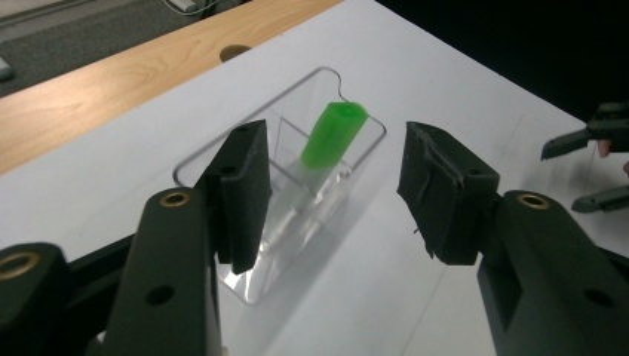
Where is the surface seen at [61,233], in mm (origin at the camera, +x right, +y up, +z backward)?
(-174, -38, -219)

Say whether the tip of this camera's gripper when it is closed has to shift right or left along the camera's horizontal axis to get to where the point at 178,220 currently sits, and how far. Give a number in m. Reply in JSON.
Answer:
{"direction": "left", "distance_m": 0.035}

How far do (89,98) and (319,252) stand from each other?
0.251m

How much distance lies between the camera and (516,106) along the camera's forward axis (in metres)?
0.420

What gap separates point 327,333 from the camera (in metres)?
0.217

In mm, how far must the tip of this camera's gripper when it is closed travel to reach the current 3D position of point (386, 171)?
210

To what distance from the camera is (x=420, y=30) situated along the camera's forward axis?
48.8cm

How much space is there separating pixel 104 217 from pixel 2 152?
10.2cm

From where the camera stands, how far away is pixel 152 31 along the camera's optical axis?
142.8 centimetres

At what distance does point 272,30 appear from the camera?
41.9cm

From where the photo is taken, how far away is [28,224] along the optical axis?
0.716ft

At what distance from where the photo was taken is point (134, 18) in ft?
4.774

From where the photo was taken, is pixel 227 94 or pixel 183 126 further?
pixel 227 94

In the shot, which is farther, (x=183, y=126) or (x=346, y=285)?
(x=183, y=126)

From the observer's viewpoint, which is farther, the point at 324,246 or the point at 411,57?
the point at 411,57

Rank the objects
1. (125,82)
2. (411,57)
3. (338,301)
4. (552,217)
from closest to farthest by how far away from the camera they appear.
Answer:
(552,217) < (338,301) < (125,82) < (411,57)

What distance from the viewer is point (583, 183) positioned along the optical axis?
0.361 meters

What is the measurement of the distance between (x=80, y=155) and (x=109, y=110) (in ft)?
0.182

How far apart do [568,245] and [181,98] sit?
316 millimetres

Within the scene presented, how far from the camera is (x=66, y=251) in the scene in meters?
0.213

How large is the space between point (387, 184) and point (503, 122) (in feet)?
0.669

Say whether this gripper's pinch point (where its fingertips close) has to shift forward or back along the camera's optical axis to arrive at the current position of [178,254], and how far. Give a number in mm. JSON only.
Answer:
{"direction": "back", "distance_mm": 46}

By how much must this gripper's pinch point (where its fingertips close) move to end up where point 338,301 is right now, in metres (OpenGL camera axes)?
(0.013, -0.093, -0.122)

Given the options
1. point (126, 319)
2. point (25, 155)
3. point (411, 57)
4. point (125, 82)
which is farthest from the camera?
point (411, 57)

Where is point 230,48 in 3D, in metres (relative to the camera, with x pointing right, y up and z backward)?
(-0.099, 0.153, -0.378)

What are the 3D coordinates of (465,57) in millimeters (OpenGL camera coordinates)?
(219, 177, -467)

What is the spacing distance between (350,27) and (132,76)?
11.35 inches
